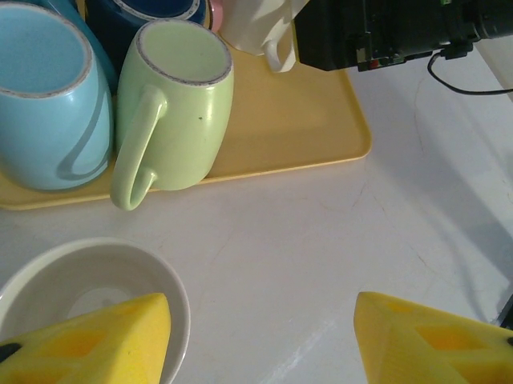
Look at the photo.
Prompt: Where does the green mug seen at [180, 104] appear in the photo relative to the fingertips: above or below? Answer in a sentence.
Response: In the photo, the green mug seen at [180, 104] is above the fingertips.

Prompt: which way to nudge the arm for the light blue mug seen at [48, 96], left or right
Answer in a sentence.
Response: The light blue mug seen at [48, 96] is positioned to the gripper's left.

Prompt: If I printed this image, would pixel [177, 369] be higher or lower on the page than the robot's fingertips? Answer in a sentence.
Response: In the image, pixel [177, 369] appears lower than the robot's fingertips.

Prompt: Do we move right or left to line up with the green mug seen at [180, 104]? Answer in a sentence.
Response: Relative to the gripper, the green mug seen at [180, 104] is on the left.

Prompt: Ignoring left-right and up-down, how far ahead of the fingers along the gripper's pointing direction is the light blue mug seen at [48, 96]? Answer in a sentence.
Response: Looking down the gripper's axis, the fingertips are behind the light blue mug seen at [48, 96] by 0.09 m.

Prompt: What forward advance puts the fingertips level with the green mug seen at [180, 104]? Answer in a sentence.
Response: Looking down the gripper's axis, the fingertips are behind the green mug seen at [180, 104] by 0.12 m.

